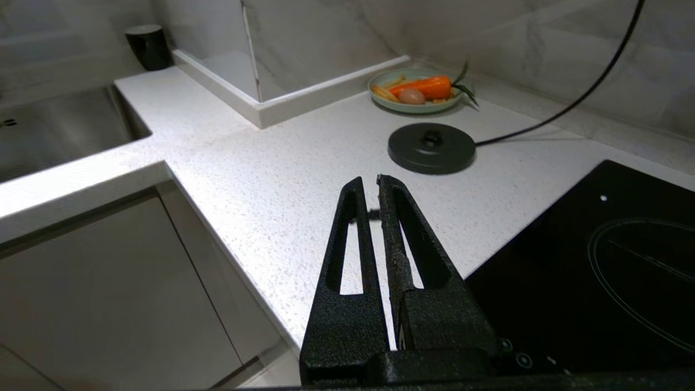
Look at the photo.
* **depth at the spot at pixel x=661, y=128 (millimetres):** 522
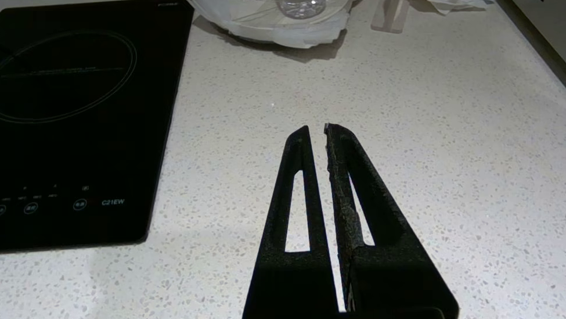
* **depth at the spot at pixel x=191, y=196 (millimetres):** 362
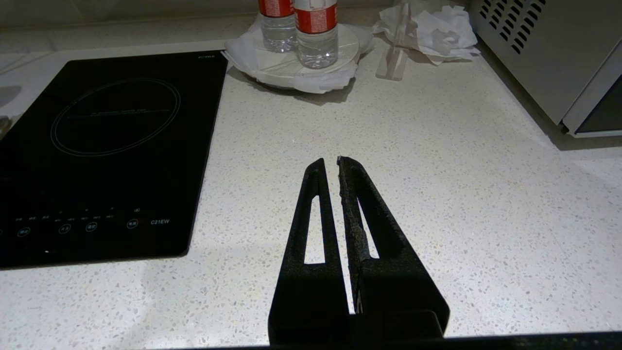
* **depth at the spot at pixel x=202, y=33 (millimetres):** 620
